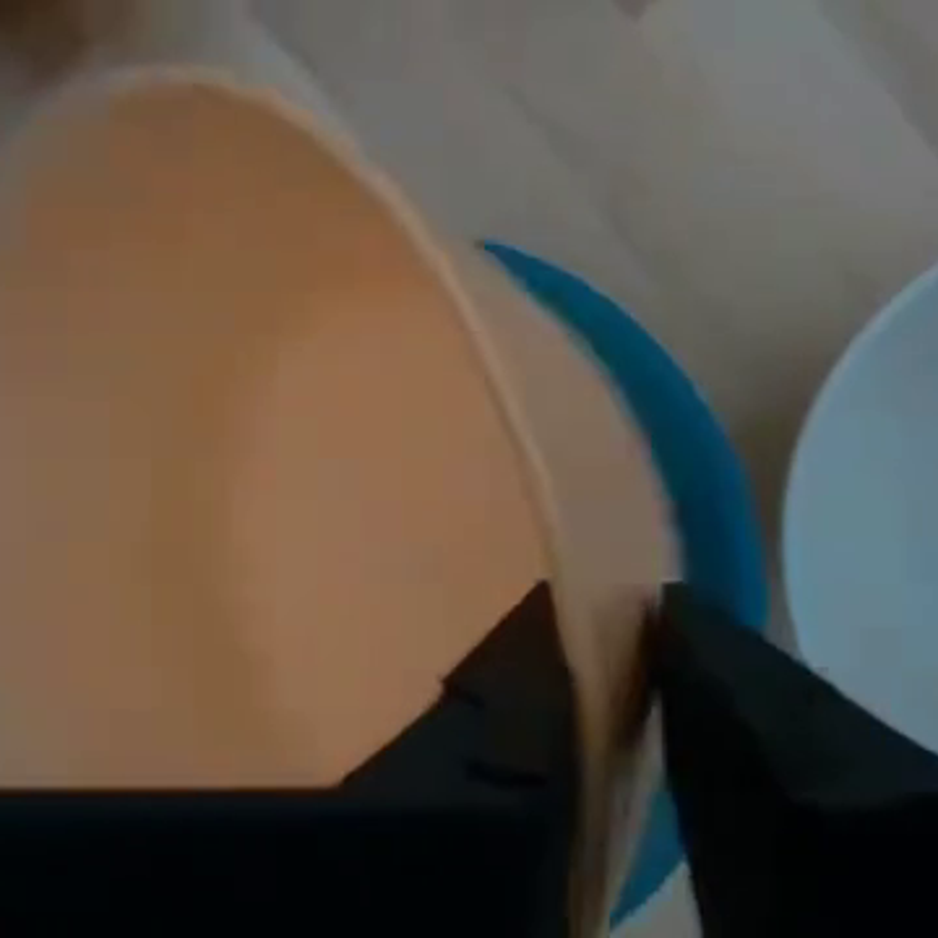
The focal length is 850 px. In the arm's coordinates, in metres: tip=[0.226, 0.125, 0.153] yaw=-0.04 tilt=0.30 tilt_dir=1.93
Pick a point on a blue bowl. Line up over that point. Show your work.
Blue bowl: pixel (696, 459)
Where the gripper would land: (615, 618)
Offset right in the image ≈ 0.016 m
Offset up in the image ≈ 0.015 m
Image right, in the arm's axes = (cos(yaw), sin(yaw)) = (cos(-0.04), sin(-0.04)) = (0.999, -0.040)
Image up, in the arm's axes = (-sin(yaw), cos(yaw)) = (0.040, 0.999)
Move = offset right × image right + offset up × image up = 0.016 × (0.999, -0.040) + 0.015 × (0.040, 0.999) = (0.017, 0.014) m
New position = tip + move = (0.226, 0.125) + (0.017, 0.014) = (0.243, 0.139) m
Length of the move = √(0.017² + 0.014²) = 0.022 m
Lined up already (within 0.02 m)? 0.022 ≥ 0.02, so no
